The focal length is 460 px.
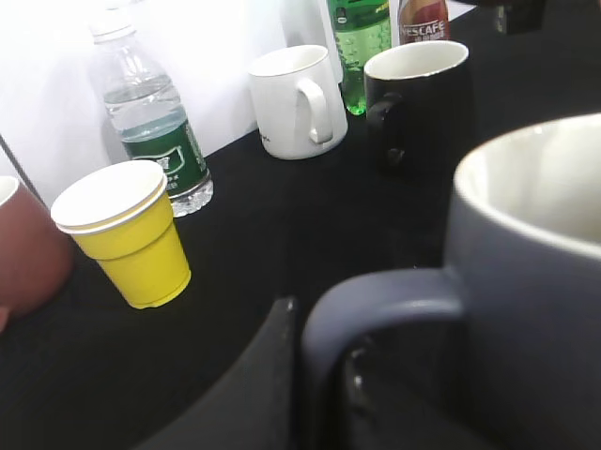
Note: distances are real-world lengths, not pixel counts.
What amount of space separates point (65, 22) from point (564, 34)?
20.59 inches

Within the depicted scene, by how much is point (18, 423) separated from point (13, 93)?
252 millimetres

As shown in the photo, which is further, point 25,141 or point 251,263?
point 25,141

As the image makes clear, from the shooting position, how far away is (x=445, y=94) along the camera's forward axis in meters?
0.34

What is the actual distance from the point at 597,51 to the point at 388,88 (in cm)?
28.7

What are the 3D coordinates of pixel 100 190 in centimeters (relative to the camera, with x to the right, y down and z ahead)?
(-13.4, -1.2, 31.2)

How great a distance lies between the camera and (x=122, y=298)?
32.6cm

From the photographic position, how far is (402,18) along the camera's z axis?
52.6 centimetres

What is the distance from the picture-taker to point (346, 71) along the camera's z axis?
0.49 metres

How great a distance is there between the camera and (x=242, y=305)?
0.956ft

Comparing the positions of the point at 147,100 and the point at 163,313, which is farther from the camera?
the point at 147,100

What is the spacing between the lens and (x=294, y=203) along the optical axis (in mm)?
377

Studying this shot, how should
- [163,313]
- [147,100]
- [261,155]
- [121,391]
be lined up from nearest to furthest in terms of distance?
[121,391] → [163,313] → [147,100] → [261,155]

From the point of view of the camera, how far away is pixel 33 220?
1.092ft

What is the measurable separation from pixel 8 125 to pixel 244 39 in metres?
0.24

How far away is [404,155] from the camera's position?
35.9 cm

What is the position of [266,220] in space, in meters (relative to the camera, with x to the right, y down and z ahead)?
(-0.027, 0.009, 0.366)

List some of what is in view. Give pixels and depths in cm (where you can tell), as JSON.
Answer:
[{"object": "white mug", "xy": [295, 97], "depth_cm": 41.1}, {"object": "yellow cup", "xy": [128, 234], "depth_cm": 27.7}, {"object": "water bottle", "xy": [155, 131]}, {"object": "black mug", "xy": [422, 94], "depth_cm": 33.6}]
